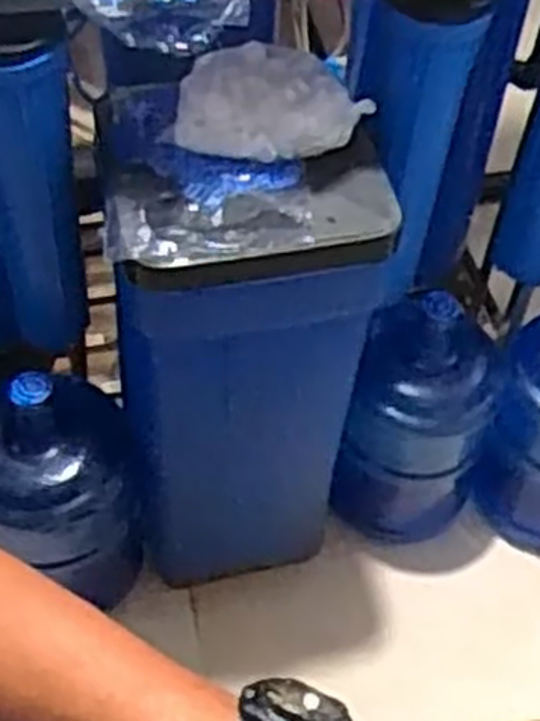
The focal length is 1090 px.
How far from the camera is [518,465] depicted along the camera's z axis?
1652mm

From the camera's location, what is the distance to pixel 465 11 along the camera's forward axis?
3.748 ft

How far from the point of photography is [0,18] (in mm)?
1049

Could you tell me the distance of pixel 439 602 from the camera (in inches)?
71.57

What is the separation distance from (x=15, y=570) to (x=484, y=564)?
144.0 cm

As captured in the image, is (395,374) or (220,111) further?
(395,374)

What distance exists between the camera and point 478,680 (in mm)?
1787

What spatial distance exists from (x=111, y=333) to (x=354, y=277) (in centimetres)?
81.9

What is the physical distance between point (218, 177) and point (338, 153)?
151 millimetres

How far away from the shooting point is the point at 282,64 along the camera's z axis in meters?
1.273

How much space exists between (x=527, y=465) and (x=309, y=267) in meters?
0.628

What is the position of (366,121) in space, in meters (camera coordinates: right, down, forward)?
(0.114, -0.281, 1.269)

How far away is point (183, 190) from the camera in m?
1.197

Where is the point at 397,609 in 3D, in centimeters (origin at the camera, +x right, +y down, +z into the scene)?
(20.8, 40.8, 181.7)

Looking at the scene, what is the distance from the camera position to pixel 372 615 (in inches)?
68.48

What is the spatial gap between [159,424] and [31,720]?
39.95 inches

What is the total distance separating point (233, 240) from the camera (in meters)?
1.165

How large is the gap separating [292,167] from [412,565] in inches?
33.40

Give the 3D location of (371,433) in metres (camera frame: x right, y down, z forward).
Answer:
(0.148, 0.106, 1.605)
